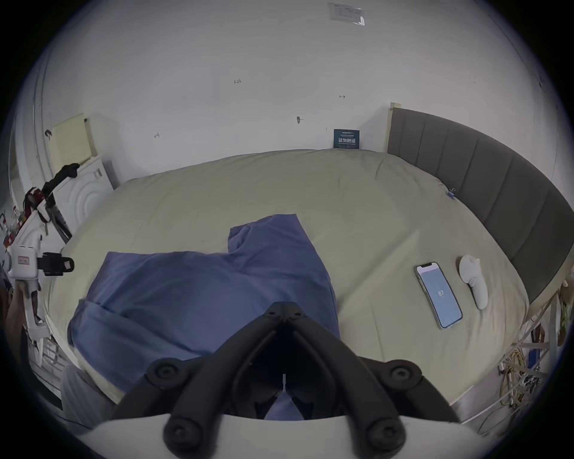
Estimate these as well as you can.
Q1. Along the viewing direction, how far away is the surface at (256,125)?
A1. That's 88.7 cm.

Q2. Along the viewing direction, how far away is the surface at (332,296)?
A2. That's 24.6 cm.

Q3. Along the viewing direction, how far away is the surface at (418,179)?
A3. That's 53.2 cm.

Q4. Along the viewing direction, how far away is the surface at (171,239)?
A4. That's 37.9 cm.

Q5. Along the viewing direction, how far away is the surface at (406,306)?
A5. That's 22.8 cm.

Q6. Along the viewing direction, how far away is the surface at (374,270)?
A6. That's 28.7 cm.

